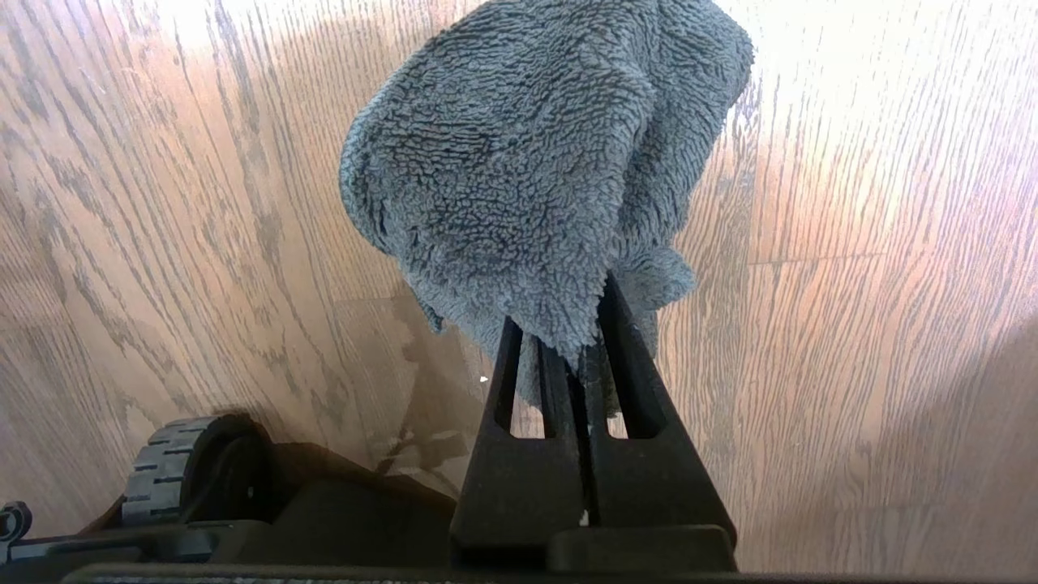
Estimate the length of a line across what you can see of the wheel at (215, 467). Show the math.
Actual size ≈ 12.8 cm
Opposite edges: (132, 473), (270, 464)
Size in the image = √((270 - 132)² + (473 - 464)²) = 138 px
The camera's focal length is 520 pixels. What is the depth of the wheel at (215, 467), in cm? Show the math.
Depth = focal length · actual size / size in the image = 520 · 12.8 / 138 = 48.2 cm
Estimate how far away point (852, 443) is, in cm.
54.4
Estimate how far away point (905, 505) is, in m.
0.58
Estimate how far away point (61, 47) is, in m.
0.40
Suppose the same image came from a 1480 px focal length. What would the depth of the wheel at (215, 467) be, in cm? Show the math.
Depth = focal length · actual size / size in the image = 1480 · 12.8 / 138 = 137.3 cm
